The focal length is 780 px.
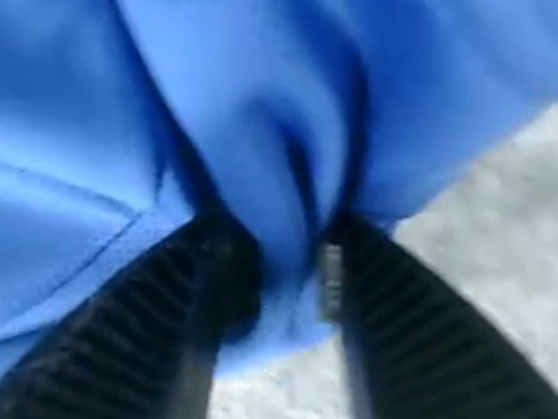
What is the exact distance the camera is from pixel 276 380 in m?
0.20

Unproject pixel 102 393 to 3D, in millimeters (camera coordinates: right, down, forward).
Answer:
(-20, 21, 95)

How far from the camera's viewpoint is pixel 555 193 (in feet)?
0.45

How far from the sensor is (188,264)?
0.12 metres

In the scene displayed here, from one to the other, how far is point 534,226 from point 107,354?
0.270ft

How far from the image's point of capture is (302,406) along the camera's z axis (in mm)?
205

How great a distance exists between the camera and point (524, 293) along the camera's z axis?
0.16 m

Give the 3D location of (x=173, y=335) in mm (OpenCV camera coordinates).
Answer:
(-14, 16, 106)

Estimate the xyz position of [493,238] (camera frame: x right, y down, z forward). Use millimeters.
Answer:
(41, 6, 148)

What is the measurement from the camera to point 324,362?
188mm

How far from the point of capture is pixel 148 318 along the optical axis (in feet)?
0.35

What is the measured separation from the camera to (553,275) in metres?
0.15

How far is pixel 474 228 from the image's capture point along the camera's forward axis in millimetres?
147
